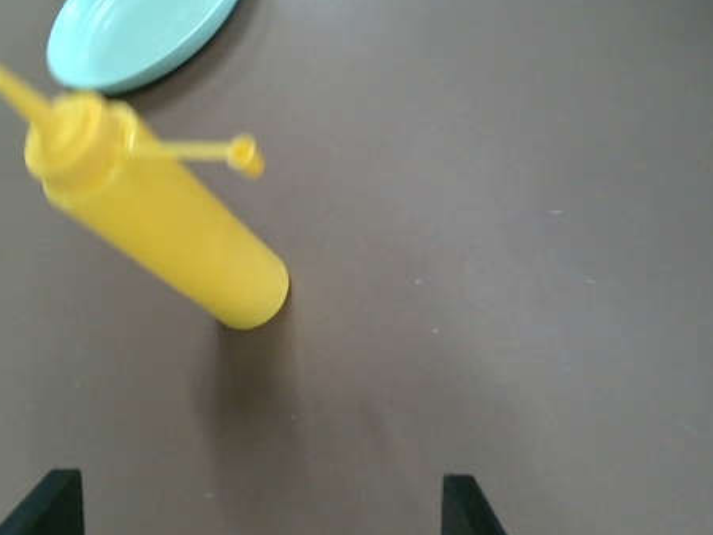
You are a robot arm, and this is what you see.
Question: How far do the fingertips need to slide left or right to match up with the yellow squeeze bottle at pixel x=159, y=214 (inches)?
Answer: About 1.9 inches to the left, I think.

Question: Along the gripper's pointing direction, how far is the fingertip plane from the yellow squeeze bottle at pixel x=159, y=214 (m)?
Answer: Still 0.095 meters.

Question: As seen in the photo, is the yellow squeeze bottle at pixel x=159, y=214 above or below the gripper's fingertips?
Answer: In the photo, the yellow squeeze bottle at pixel x=159, y=214 is above the gripper's fingertips.

